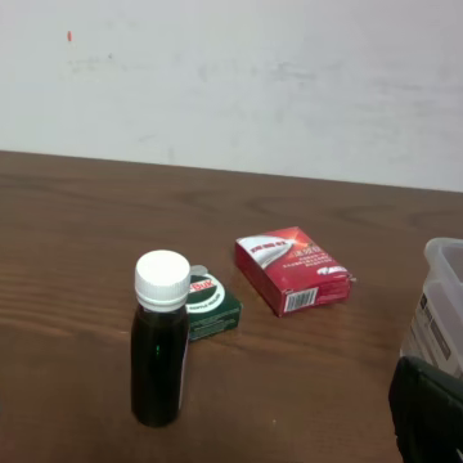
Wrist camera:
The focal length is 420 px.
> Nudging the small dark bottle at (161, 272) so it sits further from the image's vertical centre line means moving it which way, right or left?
left
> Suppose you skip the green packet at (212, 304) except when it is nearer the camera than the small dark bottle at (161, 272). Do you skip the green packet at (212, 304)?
yes
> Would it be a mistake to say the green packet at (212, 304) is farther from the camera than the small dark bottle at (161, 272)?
no
